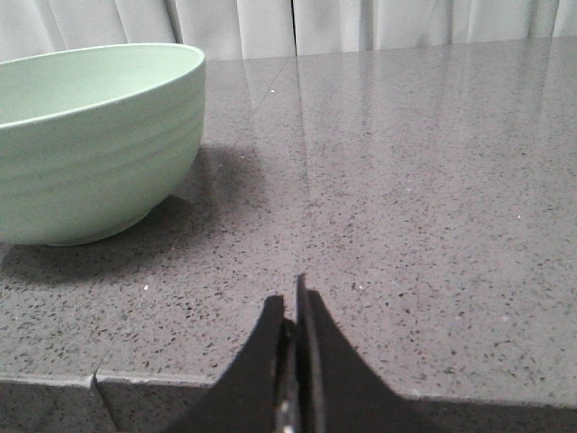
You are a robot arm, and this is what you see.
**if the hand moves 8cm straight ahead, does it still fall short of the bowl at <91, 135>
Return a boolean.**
True

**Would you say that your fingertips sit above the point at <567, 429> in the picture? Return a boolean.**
True

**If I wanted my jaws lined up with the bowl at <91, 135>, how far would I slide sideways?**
Left by 95mm

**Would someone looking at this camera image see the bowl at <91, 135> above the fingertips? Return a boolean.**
True

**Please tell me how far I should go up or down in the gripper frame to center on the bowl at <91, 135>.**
Up by 28mm

